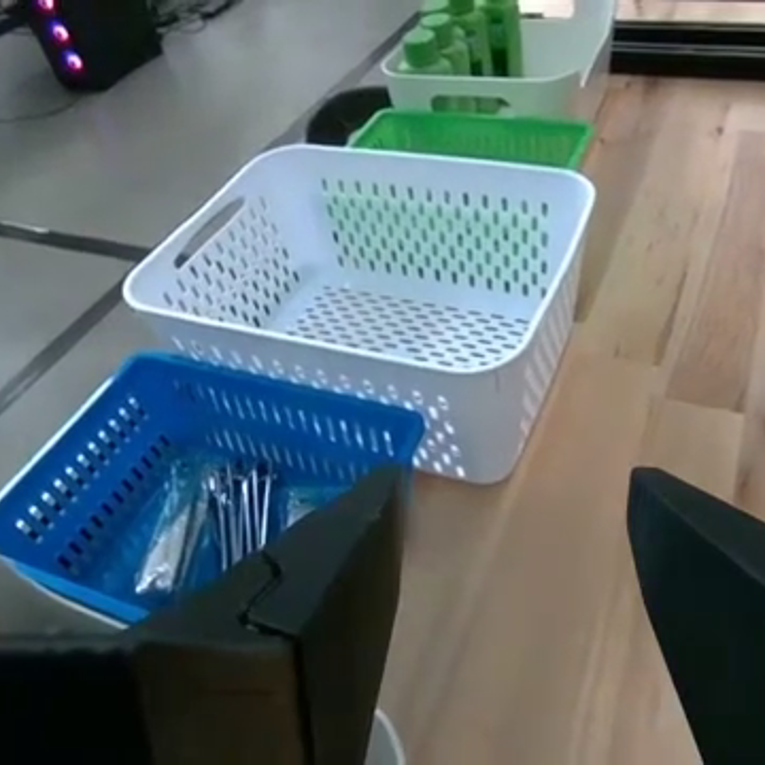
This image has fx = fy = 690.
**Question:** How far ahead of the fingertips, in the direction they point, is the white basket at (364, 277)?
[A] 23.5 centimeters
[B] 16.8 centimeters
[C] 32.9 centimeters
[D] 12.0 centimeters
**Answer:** C

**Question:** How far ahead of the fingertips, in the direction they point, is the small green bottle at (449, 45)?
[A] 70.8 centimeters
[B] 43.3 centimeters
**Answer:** B

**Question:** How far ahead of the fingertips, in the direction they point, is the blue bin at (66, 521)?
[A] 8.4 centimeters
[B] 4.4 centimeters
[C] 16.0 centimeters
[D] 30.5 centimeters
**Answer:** C

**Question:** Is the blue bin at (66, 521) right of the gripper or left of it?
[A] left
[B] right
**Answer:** A

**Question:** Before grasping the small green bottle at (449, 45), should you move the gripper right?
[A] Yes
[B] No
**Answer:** B

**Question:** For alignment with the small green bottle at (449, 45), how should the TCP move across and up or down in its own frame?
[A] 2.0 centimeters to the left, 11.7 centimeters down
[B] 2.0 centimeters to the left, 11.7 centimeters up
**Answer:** B

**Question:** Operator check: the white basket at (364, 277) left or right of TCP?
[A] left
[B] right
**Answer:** A

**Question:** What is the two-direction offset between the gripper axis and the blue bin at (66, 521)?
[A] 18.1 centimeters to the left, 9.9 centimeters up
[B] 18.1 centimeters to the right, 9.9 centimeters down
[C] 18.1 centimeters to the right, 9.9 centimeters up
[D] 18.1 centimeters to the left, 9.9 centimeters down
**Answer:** D

